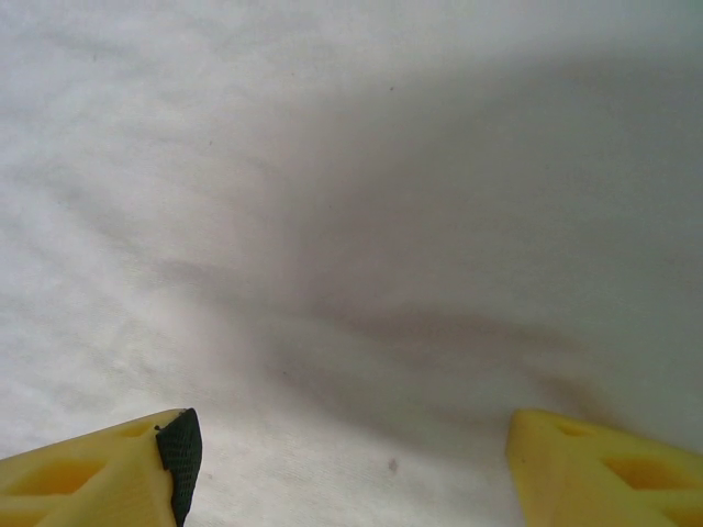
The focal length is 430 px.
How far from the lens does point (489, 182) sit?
0.324 feet

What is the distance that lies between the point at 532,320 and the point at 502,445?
2.9cm

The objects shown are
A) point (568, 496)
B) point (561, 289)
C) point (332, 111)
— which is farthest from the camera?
point (332, 111)

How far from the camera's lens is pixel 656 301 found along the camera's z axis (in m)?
0.086

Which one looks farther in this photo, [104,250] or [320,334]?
[104,250]

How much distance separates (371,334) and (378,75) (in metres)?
0.065

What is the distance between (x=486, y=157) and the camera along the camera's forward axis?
0.325ft

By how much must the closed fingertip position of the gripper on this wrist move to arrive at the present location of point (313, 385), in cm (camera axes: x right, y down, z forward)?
(-1.1, -0.5, 2.0)

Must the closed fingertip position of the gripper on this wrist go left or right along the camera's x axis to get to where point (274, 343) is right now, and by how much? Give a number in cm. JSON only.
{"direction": "left", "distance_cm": 2.2}

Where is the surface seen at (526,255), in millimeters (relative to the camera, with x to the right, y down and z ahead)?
(39, -3, 95)

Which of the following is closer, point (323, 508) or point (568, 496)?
point (568, 496)

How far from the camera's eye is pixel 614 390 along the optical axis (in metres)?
0.088

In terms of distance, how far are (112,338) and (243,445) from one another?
5.7 centimetres

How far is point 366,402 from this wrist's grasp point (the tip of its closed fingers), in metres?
0.015

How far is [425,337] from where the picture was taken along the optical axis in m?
0.103

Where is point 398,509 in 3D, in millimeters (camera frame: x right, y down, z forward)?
(11, 58, 104)

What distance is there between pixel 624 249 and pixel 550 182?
0.067ft

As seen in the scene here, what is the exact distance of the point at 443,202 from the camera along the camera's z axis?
10.2 cm

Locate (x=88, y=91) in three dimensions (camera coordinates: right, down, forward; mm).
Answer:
(-90, -61, 147)

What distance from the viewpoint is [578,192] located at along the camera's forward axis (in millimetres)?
92

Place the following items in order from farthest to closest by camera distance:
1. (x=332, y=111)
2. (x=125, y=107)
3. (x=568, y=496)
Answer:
(x=125, y=107) > (x=332, y=111) > (x=568, y=496)

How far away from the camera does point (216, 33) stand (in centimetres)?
12.8

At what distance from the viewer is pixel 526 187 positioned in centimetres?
9.6

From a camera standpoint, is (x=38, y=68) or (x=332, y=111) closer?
(x=332, y=111)

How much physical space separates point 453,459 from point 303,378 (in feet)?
0.137

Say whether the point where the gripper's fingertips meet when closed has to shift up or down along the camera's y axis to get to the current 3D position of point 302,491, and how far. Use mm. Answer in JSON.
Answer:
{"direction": "down", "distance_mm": 23}

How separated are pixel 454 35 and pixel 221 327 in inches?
3.85
